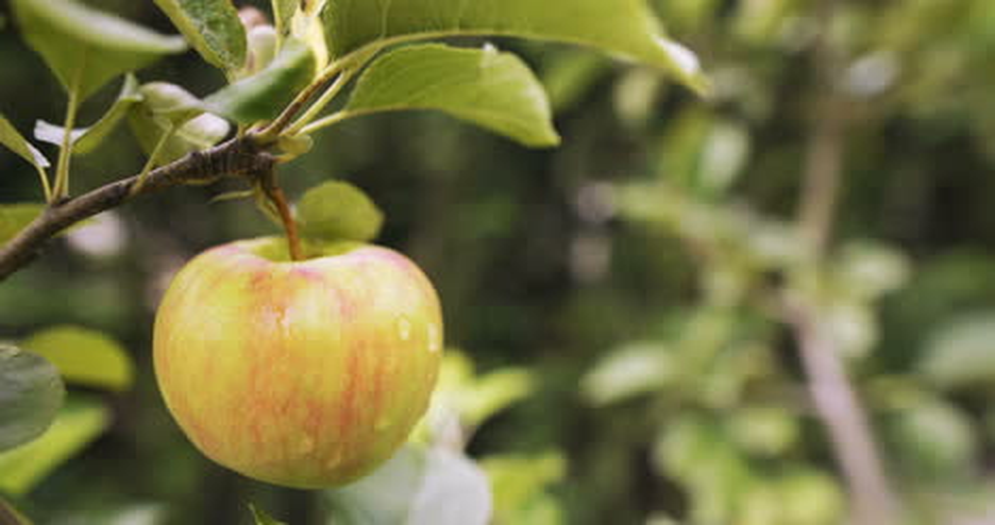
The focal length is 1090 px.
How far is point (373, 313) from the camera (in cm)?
27.0
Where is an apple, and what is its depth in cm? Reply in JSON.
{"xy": [298, 358], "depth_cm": 26.3}
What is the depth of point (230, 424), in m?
0.27
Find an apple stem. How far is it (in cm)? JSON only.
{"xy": [283, 213], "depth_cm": 28.0}
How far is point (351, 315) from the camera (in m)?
0.27
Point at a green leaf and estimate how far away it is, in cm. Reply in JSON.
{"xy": [460, 90], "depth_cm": 28.3}
